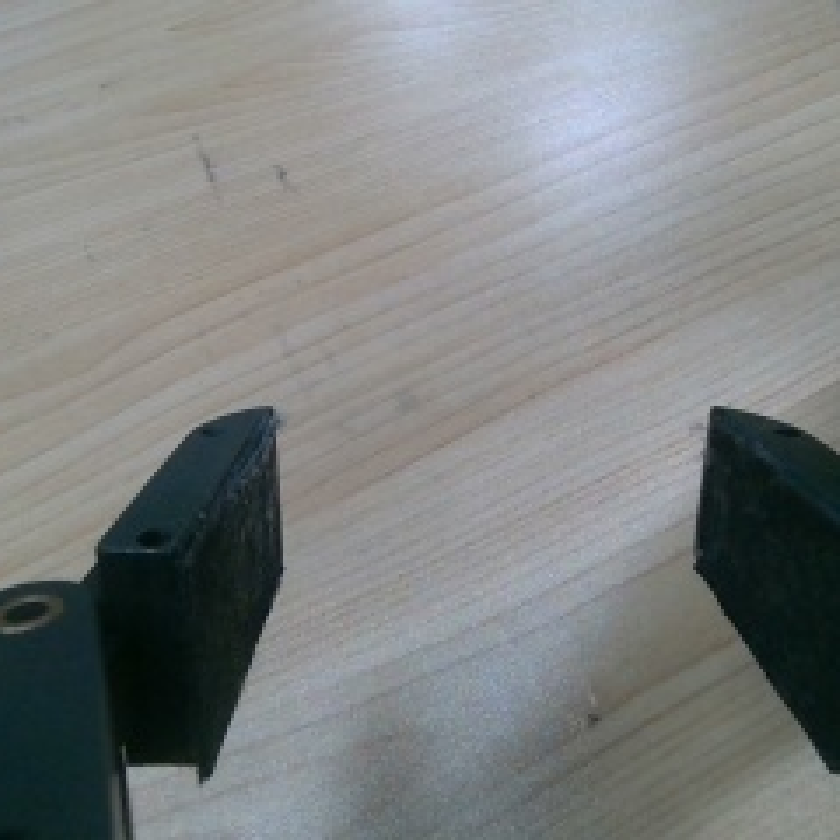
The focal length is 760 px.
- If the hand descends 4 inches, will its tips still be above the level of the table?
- No.
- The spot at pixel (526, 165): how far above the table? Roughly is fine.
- About 0 inches.
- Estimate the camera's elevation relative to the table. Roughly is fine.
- About 6 inches.
